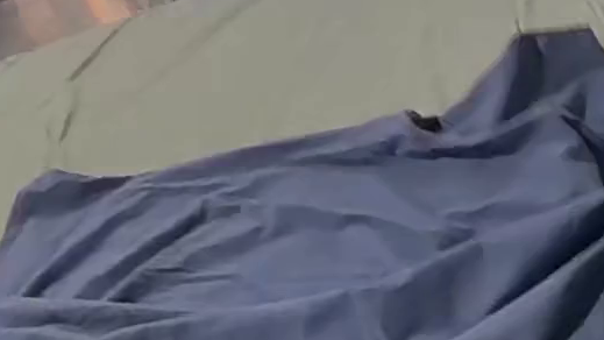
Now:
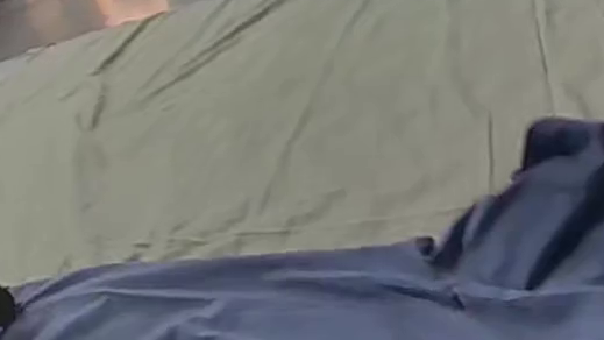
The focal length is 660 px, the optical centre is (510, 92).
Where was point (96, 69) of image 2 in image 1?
[68, 77]
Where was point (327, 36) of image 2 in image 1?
[301, 33]
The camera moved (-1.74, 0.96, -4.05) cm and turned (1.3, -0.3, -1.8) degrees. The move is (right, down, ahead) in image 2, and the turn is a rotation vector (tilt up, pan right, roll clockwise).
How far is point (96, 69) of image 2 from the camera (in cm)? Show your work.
Same point in image 1: (68, 77)
Lens distortion: too large to triangulate
Depth: about 98.3 cm
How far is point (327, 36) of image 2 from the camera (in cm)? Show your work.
Same point in image 1: (301, 33)
Lens distortion: too large to triangulate
Depth: about 86.5 cm
